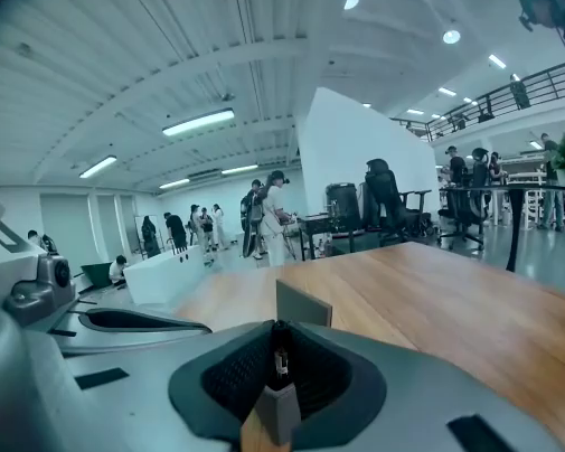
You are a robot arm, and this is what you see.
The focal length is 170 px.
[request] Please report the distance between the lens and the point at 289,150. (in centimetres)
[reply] Roughly 460.3 centimetres from the viewpoint.
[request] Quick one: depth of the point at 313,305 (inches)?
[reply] The depth is 5.3 inches.
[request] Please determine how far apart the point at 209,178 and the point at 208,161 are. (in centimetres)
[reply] I get 51.1 centimetres.
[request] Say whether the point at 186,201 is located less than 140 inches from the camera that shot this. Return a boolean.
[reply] false
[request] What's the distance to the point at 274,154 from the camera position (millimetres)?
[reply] The depth is 4643 millimetres.
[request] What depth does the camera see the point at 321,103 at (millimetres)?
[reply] 3259 millimetres, roughly.
